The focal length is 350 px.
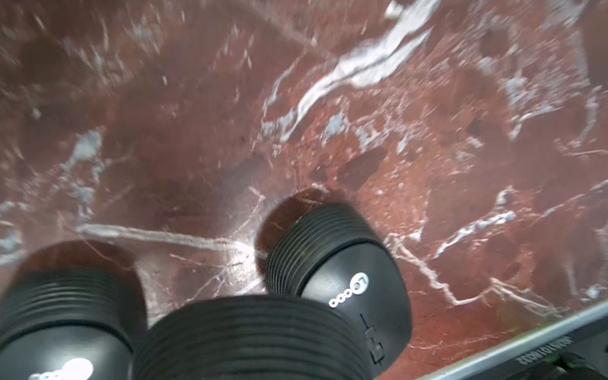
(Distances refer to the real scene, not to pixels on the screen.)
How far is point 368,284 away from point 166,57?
0.416ft

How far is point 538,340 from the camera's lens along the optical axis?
0.26 meters

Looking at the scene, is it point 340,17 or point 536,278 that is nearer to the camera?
point 340,17

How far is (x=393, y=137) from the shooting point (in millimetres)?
192

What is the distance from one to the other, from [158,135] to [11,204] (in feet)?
0.21

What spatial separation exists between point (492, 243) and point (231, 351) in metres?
0.21

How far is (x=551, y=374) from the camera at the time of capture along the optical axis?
0.24 meters

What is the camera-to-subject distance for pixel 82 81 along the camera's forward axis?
0.13 m

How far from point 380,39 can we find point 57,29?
140mm

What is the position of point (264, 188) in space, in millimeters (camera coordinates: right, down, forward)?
(-20, 0, 168)

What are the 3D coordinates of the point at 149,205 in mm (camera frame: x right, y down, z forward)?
(-69, 6, 147)

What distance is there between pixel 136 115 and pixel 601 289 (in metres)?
0.32

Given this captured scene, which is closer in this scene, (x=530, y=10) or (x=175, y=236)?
(x=175, y=236)

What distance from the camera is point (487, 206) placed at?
224mm

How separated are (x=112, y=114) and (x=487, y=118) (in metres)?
0.19

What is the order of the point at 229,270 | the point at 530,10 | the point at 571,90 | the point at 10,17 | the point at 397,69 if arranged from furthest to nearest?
the point at 571,90
the point at 530,10
the point at 397,69
the point at 229,270
the point at 10,17

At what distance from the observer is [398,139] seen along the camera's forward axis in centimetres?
19.3

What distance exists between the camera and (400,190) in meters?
0.20

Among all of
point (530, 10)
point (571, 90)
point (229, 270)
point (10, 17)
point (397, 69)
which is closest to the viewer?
point (10, 17)

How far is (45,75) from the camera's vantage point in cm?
12.5

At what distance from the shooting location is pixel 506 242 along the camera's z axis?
0.770ft

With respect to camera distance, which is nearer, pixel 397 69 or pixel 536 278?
pixel 397 69

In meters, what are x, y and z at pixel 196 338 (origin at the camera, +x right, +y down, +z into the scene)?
(-0.022, 0.028, 0.066)
